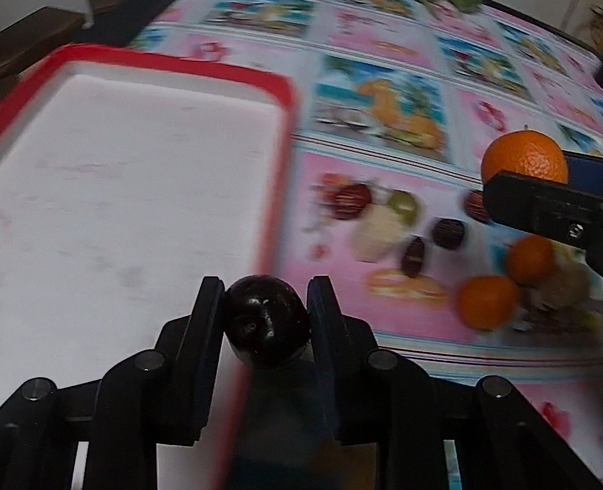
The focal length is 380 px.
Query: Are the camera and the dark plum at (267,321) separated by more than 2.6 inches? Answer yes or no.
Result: yes
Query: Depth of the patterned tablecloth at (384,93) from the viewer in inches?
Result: around 13.2 inches
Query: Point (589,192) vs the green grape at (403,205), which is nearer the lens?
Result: point (589,192)
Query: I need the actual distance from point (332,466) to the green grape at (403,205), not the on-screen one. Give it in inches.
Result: around 6.2 inches
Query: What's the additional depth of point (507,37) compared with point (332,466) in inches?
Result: around 13.4 inches
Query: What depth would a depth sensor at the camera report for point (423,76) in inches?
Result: around 14.3 inches
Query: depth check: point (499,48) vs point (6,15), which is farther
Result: point (6,15)
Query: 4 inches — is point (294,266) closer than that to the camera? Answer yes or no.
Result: no
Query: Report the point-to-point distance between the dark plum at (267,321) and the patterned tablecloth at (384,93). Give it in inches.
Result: around 11.4 inches
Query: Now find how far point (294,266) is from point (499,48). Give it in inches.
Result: around 19.4 inches
